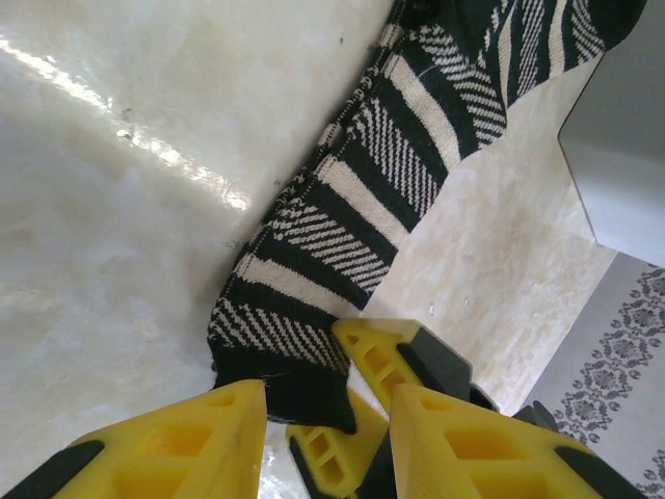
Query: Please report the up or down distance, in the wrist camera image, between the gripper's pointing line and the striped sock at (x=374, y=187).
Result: up 20 millimeters
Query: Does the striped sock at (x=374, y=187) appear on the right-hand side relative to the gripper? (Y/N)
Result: Y
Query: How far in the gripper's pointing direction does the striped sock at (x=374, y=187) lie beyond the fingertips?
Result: approximately 100 millimeters
